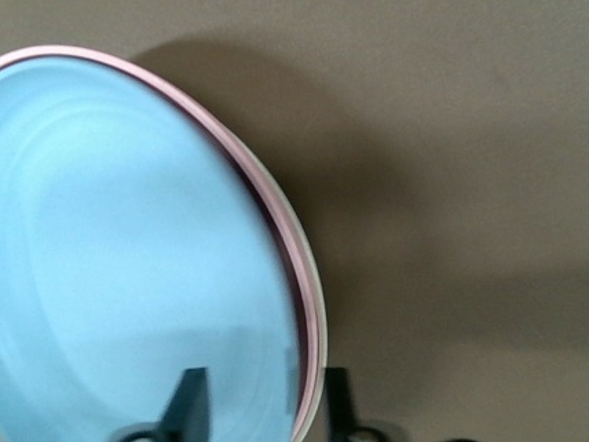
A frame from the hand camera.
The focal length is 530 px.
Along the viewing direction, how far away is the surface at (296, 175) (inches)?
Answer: That's 8 in.
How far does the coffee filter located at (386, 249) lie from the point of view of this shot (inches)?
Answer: I can't spot any coffee filter.
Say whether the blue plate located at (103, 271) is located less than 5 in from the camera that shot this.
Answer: No.
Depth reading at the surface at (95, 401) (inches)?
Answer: Somewhere near 10 in.
